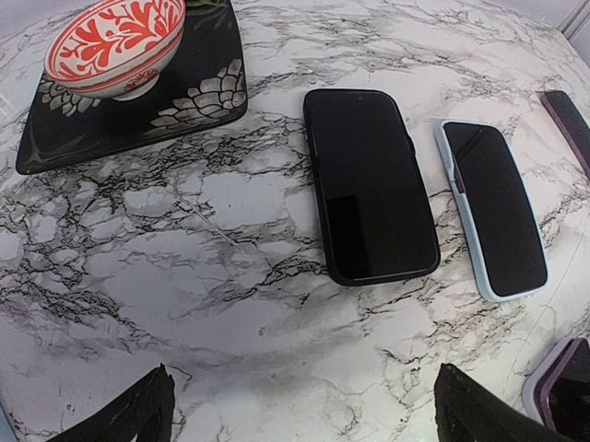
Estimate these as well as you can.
According to the wrist camera, the black plate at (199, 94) sits relative to the claw's center line at 9.0 centimeters up.
Seen from the wrist camera, the black plate is offset from the fingertips by 8.0 centimeters to the left.
When the phone case at (484, 287) and the red patterned bowl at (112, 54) are compared by distance to the fingertips, the closer is the phone case.
